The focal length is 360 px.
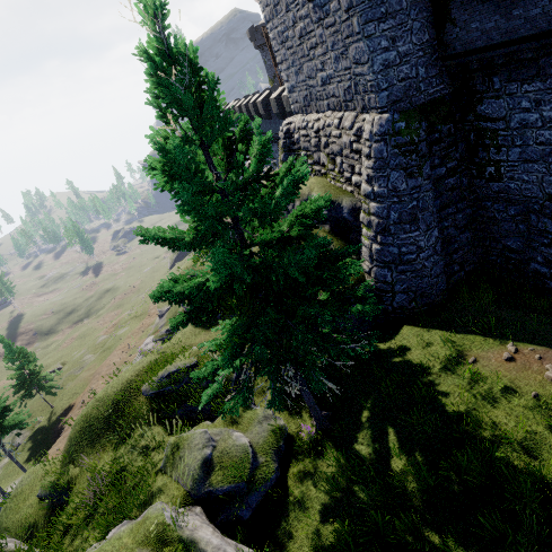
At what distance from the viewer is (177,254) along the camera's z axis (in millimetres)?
77696

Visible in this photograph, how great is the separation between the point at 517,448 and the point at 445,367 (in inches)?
124

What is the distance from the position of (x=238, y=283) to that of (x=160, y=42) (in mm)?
5094

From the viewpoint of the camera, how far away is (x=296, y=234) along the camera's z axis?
9203 millimetres

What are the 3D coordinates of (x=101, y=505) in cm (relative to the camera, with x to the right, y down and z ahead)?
(-522, 683, 1202)

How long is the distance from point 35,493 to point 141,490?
348 inches

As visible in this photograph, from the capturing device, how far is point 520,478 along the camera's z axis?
8046mm

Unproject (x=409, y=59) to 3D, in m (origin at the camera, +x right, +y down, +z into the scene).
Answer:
(5.03, -8.19, 12.60)

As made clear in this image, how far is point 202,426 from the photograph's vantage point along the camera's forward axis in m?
13.8

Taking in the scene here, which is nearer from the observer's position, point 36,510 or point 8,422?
point 36,510

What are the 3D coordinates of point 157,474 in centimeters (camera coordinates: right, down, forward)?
(-375, 630, 1257)

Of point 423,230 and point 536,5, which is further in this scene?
point 423,230

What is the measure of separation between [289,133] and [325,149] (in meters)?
4.42

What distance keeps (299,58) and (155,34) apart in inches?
509

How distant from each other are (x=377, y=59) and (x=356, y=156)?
392cm

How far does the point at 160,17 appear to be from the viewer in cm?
656

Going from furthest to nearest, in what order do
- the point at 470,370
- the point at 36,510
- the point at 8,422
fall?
the point at 8,422, the point at 36,510, the point at 470,370

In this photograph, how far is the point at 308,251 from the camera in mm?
7439

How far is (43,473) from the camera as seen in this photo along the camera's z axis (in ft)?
59.5

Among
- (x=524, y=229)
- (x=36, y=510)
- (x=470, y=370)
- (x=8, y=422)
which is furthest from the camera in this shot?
(x=8, y=422)

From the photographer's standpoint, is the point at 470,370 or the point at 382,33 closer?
the point at 470,370

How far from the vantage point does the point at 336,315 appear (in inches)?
386

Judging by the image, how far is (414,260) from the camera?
14030 mm
